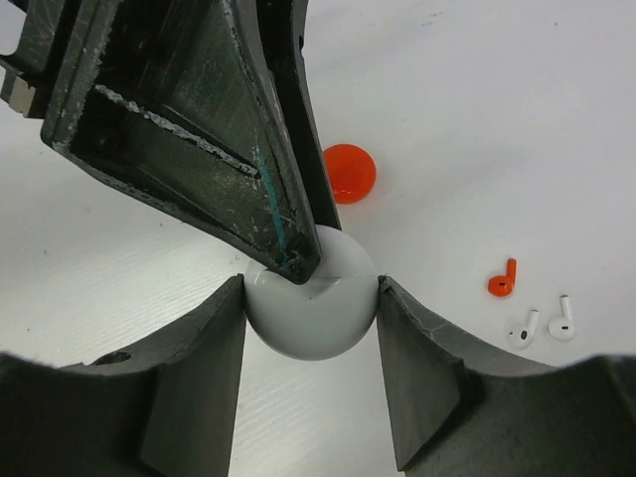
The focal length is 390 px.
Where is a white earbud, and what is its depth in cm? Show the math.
Location: (522, 333)
Edge pixels: (511, 346), (539, 317)
Span in the image = sqrt((539 - 511)^2 + (346 - 317)^2) = 40 px
True span ≈ 2.9 cm
Distance from the camera = focal length * true span / span in the image = 390 * 2.9 / 40 = 28.3 cm
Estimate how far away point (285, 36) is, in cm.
13.4
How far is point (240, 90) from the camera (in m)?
0.108
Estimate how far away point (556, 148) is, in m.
0.318
